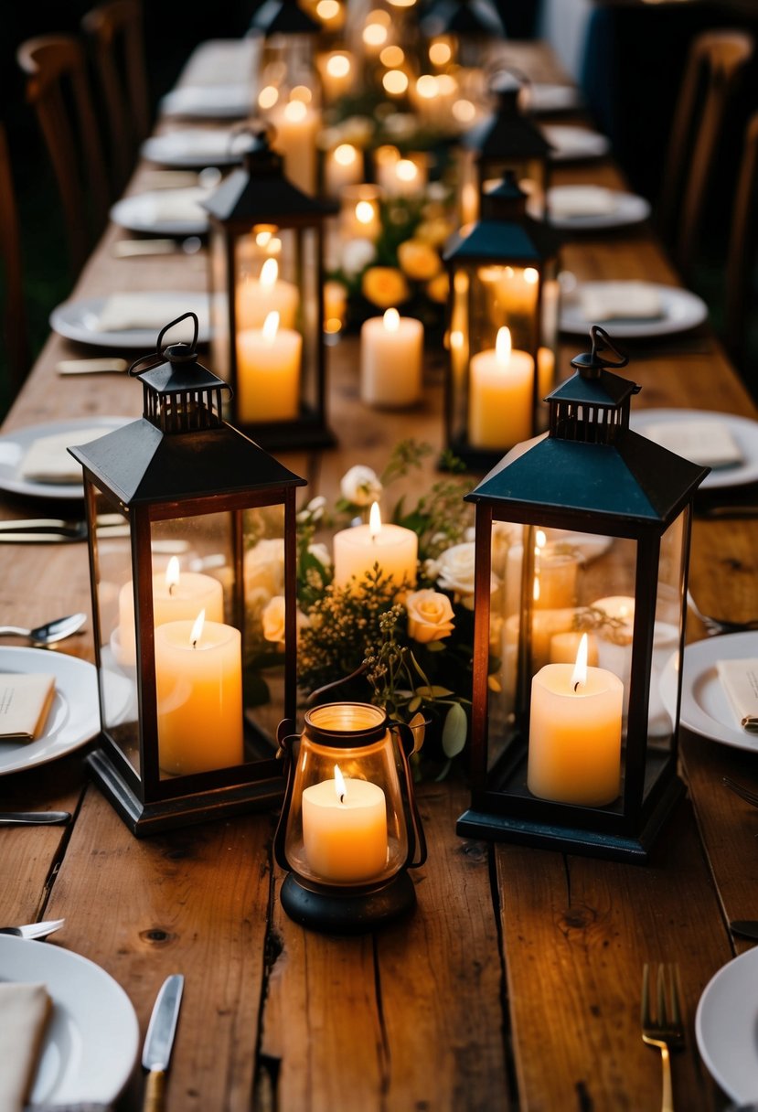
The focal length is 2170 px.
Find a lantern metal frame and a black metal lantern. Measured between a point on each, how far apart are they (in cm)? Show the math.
Lantern metal frame: pixel (599, 504), depth ≈ 168.7 cm
Black metal lantern: pixel (573, 615), depth ≈ 180.7 cm
Offset across the image ≈ 9.0 cm
Depth offset = 180.7 − 168.7 = 12.0 cm
Total distance = √(offset across the image² + depth offset²) = √(9.0² + 12.0²) = 15.0 cm
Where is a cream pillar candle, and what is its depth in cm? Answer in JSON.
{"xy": [576, 734], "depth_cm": 175.4}
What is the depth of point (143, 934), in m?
1.69
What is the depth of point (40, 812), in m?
1.82
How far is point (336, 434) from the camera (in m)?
2.66
